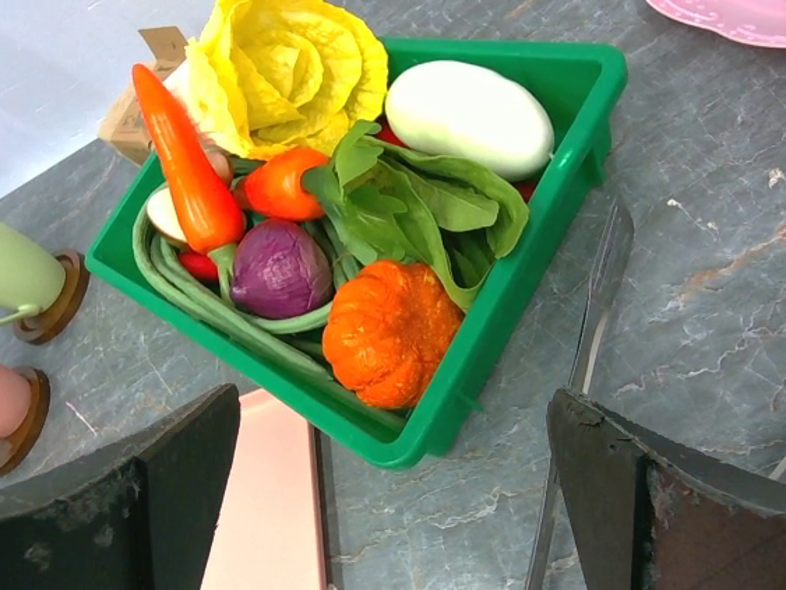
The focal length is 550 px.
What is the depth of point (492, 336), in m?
0.29
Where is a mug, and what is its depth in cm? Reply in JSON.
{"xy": [2, 270], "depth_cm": 51.5}
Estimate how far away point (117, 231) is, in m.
0.47
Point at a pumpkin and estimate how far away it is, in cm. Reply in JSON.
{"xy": [393, 322], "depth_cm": 26.8}
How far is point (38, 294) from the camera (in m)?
0.55
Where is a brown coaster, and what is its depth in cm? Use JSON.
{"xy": [39, 329], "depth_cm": 55.6}
